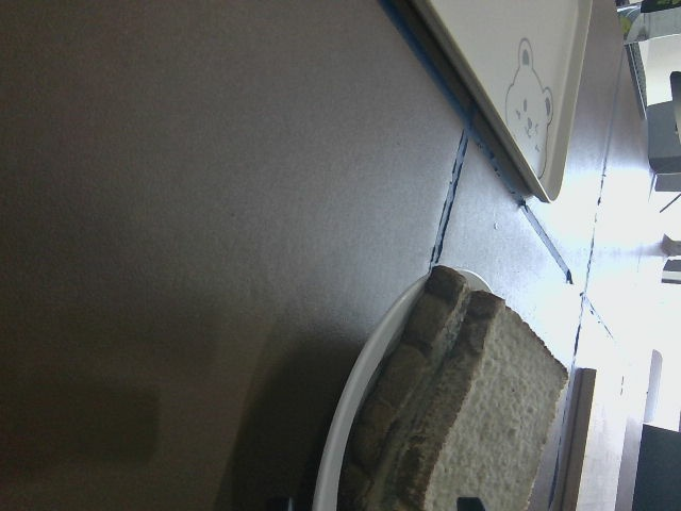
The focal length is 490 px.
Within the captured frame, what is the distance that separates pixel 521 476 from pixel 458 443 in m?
0.066

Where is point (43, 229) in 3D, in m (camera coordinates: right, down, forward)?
(-0.081, -0.008, 0.134)

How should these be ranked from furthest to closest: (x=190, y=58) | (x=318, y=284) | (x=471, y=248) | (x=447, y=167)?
1. (x=471, y=248)
2. (x=447, y=167)
3. (x=318, y=284)
4. (x=190, y=58)

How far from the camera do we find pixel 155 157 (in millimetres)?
158

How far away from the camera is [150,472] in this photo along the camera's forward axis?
163 millimetres

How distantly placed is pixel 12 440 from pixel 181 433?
53 mm

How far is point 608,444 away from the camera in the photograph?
0.740m

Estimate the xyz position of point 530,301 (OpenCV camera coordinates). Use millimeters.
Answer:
(175, 40, 458)

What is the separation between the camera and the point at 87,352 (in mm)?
145

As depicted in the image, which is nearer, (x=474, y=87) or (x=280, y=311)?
(x=280, y=311)

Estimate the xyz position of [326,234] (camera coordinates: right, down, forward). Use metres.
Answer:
(-0.007, -0.011, 0.225)

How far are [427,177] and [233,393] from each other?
0.171 meters

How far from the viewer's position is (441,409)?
0.703 ft

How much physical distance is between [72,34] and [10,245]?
0.198 feet

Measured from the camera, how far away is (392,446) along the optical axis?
21.2cm

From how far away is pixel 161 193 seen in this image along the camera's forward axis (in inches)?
6.30

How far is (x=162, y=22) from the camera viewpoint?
6.18 inches

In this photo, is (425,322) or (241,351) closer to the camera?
(241,351)

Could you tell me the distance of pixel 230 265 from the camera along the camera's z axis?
0.184 metres

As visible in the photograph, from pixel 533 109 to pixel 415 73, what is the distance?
0.196 metres

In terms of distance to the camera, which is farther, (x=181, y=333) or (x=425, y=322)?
(x=425, y=322)

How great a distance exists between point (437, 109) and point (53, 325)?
9.38 inches

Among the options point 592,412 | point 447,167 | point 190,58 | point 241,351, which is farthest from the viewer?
point 592,412
